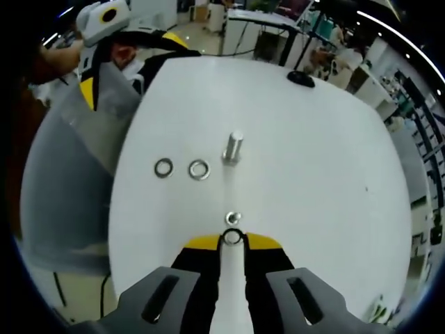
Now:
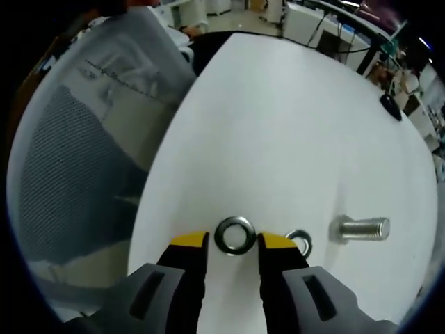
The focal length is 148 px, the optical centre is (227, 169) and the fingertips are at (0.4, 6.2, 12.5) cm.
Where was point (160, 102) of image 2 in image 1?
[123, 119]
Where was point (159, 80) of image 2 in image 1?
[117, 105]
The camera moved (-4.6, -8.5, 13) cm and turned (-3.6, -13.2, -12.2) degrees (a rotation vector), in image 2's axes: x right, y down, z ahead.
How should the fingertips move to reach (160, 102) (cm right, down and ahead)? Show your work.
In image 1: (123, 119)
Lens distortion: too large to triangulate
Depth ~ 19.1 cm
Right of the camera ~ -10.2 cm
Down from the camera ~ -10.2 cm
From the fingertips = (right, down, depth) - fingertips = (-10.2, -10.2, 19.1) - (0.4, 6.2, 12.5) = (-10.6, -16.4, 6.6) cm
Between the fingers? no
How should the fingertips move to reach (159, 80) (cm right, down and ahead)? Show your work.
In image 1: (117, 105)
Lens distortion: too large to triangulate
Depth ~ 17.4 cm
Right of the camera ~ -10.2 cm
Down from the camera ~ -13.4 cm
From the fingertips = (right, down, depth) - fingertips = (-10.2, -13.4, 17.4) - (0.4, 6.2, 12.5) = (-10.6, -19.6, 4.9) cm
Between the fingers? no
